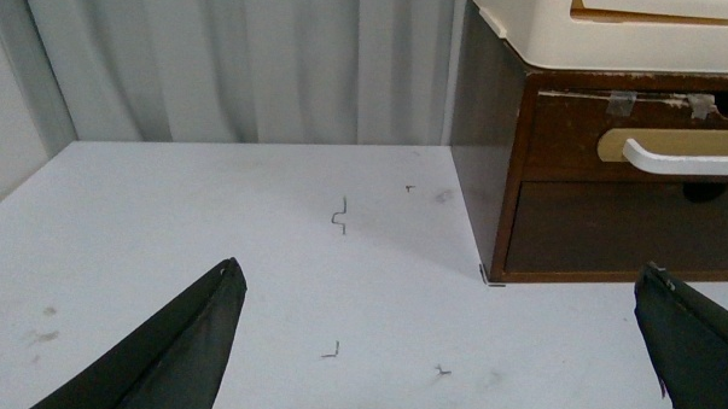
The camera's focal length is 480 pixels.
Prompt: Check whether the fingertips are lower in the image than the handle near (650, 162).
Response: yep

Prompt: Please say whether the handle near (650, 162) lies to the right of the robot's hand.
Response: yep

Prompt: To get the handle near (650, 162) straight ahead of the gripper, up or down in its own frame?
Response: down

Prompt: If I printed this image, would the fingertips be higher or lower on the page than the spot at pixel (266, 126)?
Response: lower

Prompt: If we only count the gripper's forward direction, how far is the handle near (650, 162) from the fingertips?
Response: 24.2 centimeters

